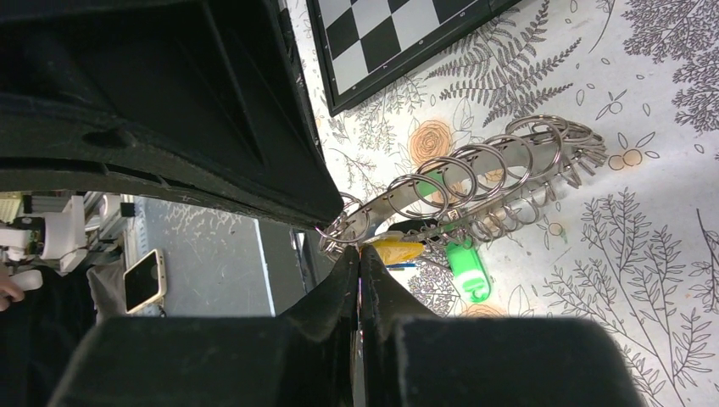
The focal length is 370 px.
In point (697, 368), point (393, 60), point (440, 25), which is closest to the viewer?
point (697, 368)

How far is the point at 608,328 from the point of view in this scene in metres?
0.21

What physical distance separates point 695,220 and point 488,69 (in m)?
0.16

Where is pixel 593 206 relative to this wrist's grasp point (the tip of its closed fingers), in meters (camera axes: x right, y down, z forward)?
(0.141, -0.019, 0.072)

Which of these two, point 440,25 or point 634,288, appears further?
point 440,25

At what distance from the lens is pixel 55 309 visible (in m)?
0.86

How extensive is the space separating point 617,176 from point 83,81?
25.0 cm

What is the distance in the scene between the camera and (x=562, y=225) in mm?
232

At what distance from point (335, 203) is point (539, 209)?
163 millimetres

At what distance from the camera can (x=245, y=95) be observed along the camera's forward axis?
4.60 inches

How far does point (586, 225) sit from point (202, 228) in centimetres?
48.0

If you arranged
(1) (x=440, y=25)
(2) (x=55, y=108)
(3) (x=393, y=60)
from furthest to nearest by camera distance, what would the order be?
(3) (x=393, y=60)
(1) (x=440, y=25)
(2) (x=55, y=108)

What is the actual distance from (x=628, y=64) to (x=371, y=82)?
179mm

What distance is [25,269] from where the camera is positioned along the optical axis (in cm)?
87.9

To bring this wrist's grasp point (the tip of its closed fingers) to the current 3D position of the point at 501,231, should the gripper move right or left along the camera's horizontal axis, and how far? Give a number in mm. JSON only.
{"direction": "right", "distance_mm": 97}

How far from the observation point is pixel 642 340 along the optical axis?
204 mm

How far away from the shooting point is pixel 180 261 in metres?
0.57

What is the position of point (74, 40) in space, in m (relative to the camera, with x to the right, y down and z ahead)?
(-0.061, -0.035, 0.076)

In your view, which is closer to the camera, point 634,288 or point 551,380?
point 551,380

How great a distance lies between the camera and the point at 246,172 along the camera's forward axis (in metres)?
0.11

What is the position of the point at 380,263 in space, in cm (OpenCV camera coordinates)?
(0.6, 1.8, 12.1)

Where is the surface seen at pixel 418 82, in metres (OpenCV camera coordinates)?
(0.046, -0.104, 0.304)

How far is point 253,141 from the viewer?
0.11 meters

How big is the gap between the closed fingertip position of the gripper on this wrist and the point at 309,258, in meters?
0.24

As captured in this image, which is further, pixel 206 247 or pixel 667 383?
pixel 206 247

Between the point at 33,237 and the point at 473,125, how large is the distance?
3.465ft

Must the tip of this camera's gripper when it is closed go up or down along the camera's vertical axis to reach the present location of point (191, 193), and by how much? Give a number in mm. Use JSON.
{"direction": "up", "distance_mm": 22}
